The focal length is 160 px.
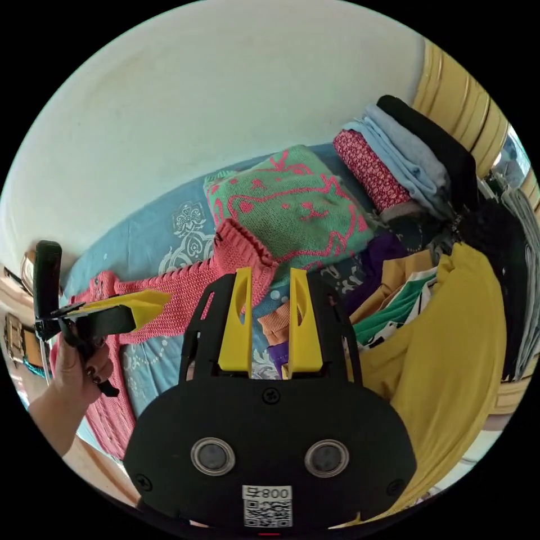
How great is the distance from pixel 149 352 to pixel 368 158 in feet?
2.206

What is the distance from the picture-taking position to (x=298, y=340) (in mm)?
69

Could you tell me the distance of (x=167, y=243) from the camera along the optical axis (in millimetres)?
333

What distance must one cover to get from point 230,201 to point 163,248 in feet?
0.717

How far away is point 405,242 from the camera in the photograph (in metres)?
0.290

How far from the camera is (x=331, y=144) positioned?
0.403 meters

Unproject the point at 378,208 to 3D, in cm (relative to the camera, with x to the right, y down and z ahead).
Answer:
(23.9, -14.5, 28.6)

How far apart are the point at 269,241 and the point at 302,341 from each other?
0.184m

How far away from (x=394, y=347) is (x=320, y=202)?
0.753ft

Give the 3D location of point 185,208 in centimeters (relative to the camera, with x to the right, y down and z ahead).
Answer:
(-23.0, -17.3, 36.2)

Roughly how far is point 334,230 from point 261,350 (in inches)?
9.36

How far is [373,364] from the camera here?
0.087 metres

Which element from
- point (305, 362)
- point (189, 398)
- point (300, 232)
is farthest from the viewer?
point (300, 232)

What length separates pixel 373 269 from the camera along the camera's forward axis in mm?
239

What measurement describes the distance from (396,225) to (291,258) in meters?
0.302

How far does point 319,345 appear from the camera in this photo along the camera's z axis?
0.219ft

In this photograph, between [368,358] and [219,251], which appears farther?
[219,251]

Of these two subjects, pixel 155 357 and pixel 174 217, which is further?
pixel 174 217

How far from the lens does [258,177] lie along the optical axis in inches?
10.75

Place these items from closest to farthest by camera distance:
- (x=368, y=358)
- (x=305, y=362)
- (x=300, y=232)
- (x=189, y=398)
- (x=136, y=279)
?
(x=189, y=398)
(x=305, y=362)
(x=368, y=358)
(x=300, y=232)
(x=136, y=279)

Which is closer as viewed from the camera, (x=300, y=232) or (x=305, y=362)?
(x=305, y=362)

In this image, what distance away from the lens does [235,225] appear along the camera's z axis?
227 millimetres

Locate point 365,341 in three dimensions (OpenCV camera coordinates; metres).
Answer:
(0.103, 0.075, 0.146)
